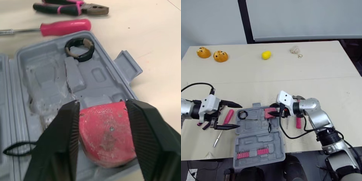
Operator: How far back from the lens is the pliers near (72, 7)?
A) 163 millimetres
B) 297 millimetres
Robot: B
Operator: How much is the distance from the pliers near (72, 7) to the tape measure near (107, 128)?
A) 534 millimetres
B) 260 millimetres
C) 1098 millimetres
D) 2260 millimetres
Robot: B
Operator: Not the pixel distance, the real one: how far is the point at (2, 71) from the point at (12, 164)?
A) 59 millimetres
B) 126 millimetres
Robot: B
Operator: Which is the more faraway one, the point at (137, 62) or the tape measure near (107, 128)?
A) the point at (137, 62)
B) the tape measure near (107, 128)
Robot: A
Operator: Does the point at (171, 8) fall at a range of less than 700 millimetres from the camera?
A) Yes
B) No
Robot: A
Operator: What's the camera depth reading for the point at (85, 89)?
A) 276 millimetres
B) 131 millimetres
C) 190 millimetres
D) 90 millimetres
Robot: C
